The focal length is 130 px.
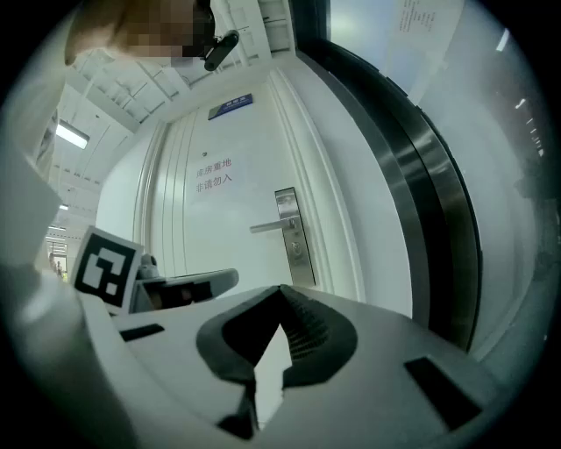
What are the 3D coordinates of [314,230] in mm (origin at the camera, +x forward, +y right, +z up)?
(383, 98, -21)

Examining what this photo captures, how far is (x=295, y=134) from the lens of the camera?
44.7 centimetres

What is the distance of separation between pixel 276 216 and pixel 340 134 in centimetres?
40.0

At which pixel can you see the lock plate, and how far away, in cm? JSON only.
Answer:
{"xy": [294, 238], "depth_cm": 41.2}

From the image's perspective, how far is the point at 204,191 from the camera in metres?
0.52

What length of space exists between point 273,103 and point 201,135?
43.4 cm

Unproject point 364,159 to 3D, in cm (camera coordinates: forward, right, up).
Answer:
(39.8, 29.5, 22.7)

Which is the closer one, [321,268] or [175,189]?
[321,268]

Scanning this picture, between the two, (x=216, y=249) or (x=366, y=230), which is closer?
(x=366, y=230)

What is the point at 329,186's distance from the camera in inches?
14.84

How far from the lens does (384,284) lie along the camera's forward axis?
0.32 meters

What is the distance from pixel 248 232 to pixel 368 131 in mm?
590

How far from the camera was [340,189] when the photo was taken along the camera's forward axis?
0.36 m

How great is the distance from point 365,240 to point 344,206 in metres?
0.13

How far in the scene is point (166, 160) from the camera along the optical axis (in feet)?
2.06

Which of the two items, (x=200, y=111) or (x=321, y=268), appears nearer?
(x=321, y=268)

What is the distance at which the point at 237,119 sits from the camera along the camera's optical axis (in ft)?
1.86

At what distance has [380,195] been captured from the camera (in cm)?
36.7
